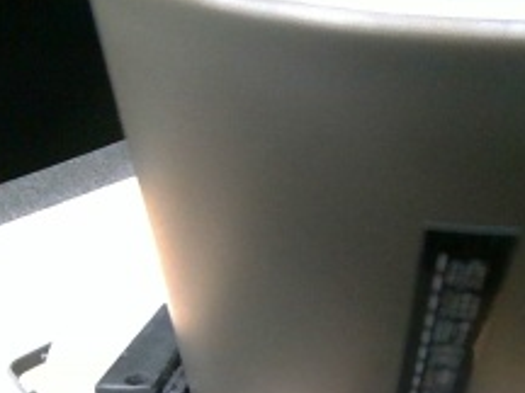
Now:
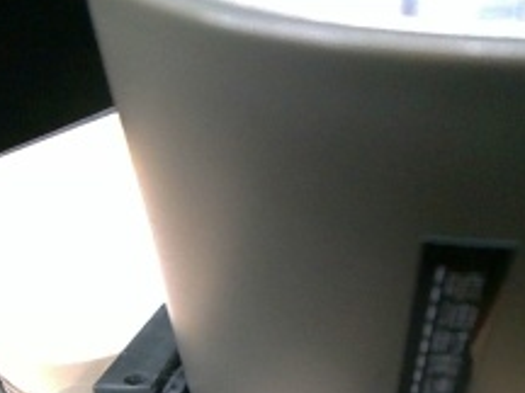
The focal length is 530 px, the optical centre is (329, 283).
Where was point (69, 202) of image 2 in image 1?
[127, 301]
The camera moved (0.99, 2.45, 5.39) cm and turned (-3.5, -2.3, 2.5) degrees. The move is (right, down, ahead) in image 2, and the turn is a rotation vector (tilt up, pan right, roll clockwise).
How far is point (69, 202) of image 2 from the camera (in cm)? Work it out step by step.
Match in image 1: (127, 301)
Lens distortion: small
Without the rotation = (127, 301) rotated by (3.5, 2.3, -2.5) degrees = (151, 277)
Disparity in x = 151 − 69 = 82 px
Pixels from centre = 151 − 329 = -178 px
Depth = (focal length × move right − pixels from centre × move ahead) / disparity = (530 × 0.99 − (-178) × 5.39) / 82 = (524.7 − (-959.42)) / 82 = 1484.12 / 82 = 18.1 cm
